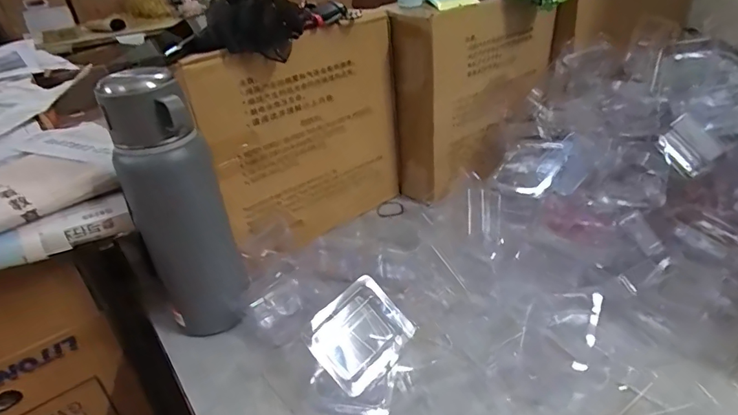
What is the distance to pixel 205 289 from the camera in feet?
1.792

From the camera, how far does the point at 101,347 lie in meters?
0.595

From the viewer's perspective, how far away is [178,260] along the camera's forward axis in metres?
0.529

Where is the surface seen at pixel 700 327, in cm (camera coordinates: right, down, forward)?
(32.6, 11.8, 44.7)

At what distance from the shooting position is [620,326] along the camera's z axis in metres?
0.438

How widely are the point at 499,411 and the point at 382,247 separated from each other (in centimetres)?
25.9

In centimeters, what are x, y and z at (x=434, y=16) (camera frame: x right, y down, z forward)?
(8.1, -23.8, 56.9)

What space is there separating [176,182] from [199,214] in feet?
0.172

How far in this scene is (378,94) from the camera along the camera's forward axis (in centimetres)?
63.8

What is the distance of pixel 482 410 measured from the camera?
395 mm

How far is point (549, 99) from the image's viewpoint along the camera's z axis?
667 mm

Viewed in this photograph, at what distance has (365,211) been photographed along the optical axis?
70.7 centimetres

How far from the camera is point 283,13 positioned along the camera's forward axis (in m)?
0.473

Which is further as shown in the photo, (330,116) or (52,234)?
(330,116)

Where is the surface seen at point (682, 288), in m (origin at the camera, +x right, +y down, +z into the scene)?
(0.330, 0.086, 0.480)

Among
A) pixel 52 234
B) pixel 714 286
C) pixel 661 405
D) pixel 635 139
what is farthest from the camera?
pixel 635 139

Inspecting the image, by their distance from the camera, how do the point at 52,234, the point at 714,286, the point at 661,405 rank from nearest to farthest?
the point at 661,405 < the point at 52,234 < the point at 714,286

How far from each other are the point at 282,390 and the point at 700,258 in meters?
0.482

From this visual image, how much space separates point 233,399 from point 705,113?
66.1cm

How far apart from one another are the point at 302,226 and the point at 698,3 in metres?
0.903

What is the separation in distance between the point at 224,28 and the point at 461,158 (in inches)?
14.09

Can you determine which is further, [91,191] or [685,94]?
[685,94]

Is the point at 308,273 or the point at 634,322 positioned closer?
the point at 634,322
